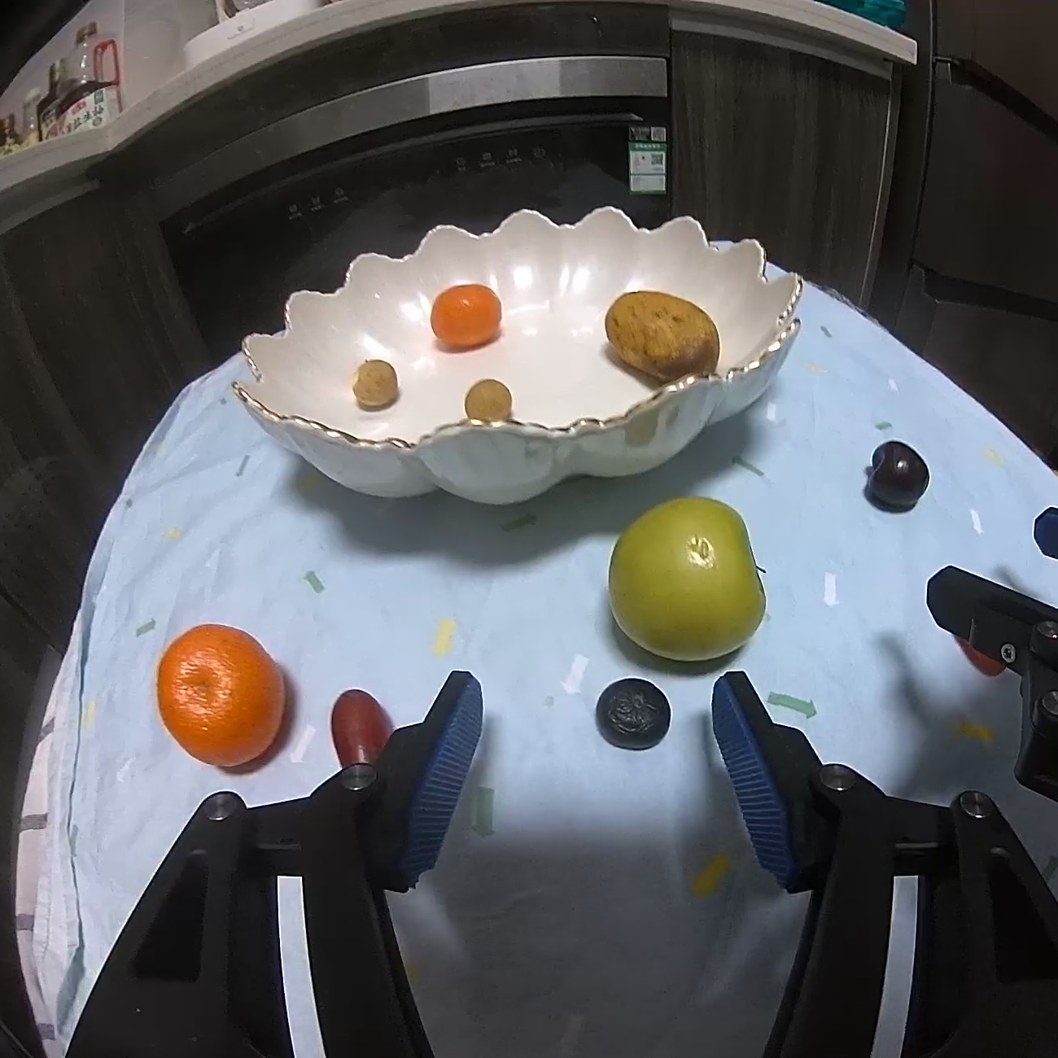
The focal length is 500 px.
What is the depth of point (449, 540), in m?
0.19
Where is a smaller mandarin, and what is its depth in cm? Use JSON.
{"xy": [466, 316], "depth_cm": 26.5}
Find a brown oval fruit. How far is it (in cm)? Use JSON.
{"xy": [662, 334], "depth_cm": 22.5}
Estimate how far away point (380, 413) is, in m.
0.24
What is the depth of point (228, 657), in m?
0.12
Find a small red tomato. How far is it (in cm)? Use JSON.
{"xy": [359, 727], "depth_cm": 12.8}
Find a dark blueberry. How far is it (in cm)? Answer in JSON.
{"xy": [633, 714], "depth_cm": 13.4}
